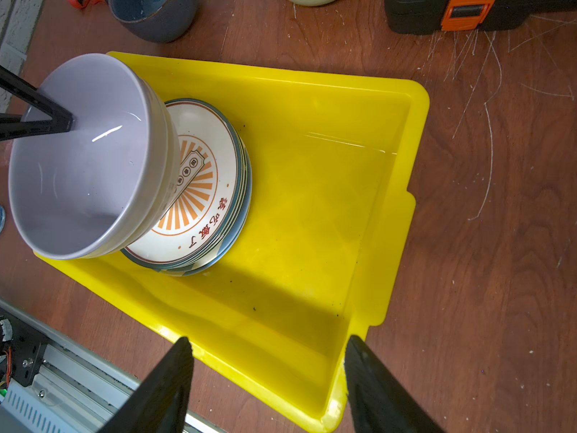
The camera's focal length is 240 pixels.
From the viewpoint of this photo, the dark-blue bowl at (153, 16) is 12.5 inches away.
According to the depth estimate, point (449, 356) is 9.5 inches from the camera.
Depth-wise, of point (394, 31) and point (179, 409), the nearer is point (179, 409).
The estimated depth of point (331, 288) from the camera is 10.6 inches.
